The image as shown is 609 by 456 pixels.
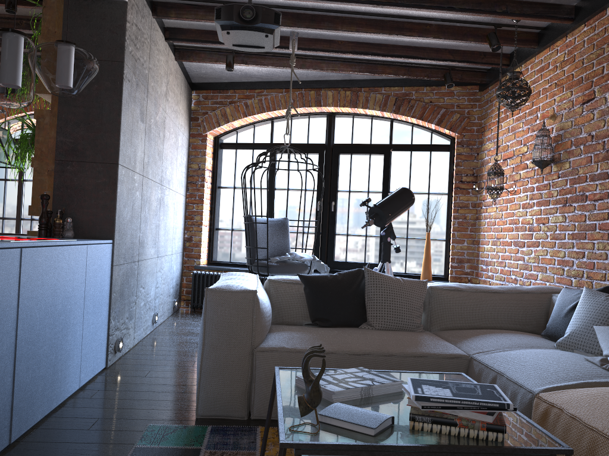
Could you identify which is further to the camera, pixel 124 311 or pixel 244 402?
pixel 124 311

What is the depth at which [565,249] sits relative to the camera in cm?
391

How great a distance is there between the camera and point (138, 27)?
12.3 feet

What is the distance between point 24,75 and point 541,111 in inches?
150

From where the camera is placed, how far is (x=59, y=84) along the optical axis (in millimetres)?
2917

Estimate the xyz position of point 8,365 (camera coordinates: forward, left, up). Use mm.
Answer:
(2111, 1185, -538)

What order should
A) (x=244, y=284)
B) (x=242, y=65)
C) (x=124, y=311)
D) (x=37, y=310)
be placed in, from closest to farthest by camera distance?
(x=37, y=310) < (x=244, y=284) < (x=124, y=311) < (x=242, y=65)

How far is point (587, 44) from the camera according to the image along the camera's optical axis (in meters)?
3.77

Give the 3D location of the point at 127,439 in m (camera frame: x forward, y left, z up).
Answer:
(2.31, 0.77, -0.91)

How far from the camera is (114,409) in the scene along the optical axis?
2.68 metres

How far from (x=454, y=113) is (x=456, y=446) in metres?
4.85

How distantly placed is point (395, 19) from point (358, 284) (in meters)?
2.34

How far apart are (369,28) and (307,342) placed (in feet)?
9.03

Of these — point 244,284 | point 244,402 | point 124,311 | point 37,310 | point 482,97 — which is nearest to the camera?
point 37,310

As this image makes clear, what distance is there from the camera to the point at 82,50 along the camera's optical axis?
292 cm

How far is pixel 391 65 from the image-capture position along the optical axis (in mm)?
5336

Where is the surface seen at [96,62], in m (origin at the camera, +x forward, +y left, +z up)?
(2.99, 1.18, 0.96)

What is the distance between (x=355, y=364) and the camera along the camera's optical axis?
2.64 metres

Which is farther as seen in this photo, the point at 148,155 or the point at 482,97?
the point at 482,97

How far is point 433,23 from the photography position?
170 inches

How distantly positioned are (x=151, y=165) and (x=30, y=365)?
2.38m

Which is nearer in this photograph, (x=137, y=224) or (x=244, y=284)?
(x=244, y=284)

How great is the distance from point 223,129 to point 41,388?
443cm
